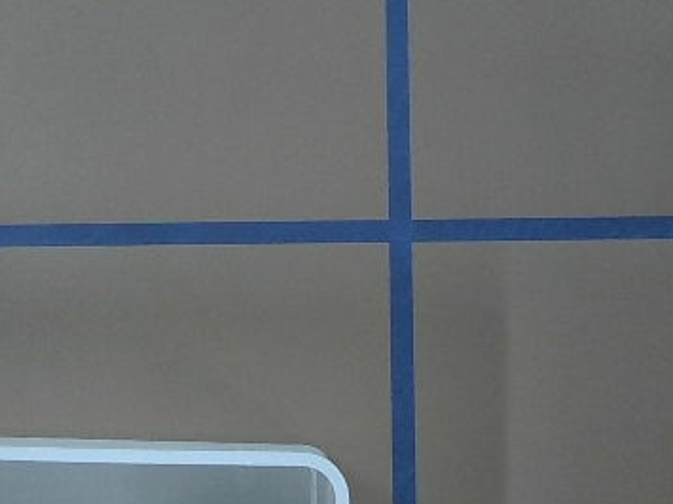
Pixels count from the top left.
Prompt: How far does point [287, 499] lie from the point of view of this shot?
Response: 37.1 cm

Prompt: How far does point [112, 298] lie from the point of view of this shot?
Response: 38.4 cm

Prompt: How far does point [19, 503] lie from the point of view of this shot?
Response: 37.5 cm

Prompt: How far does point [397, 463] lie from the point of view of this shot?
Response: 37.3 cm

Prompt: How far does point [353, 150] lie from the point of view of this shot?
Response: 38.8 cm

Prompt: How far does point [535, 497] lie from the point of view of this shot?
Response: 36.9 cm

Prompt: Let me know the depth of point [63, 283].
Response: 38.6 cm

